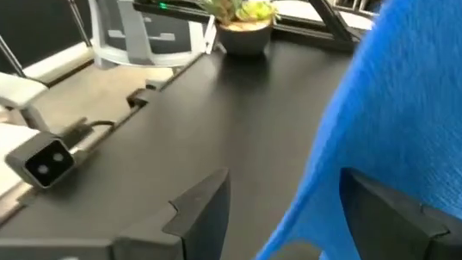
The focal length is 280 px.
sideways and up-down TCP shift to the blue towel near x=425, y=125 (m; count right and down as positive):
[0.049, -0.023]
